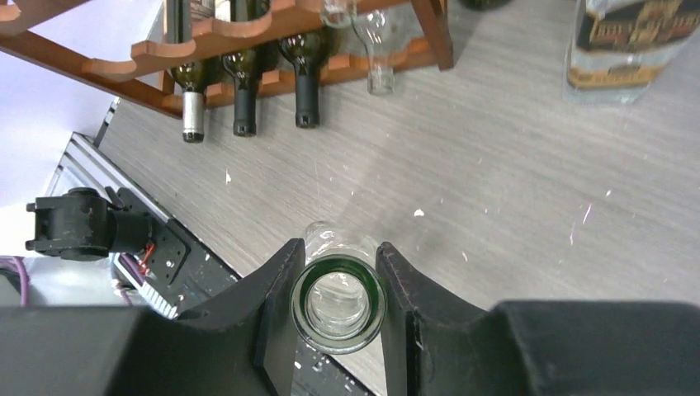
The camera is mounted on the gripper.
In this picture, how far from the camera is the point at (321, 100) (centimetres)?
45.8 cm
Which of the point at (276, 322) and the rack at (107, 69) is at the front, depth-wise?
the point at (276, 322)
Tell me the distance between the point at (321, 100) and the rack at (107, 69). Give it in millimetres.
262 mm
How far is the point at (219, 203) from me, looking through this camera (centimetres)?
51.1 cm
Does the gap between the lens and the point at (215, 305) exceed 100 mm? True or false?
false
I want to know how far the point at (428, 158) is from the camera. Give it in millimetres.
389 mm
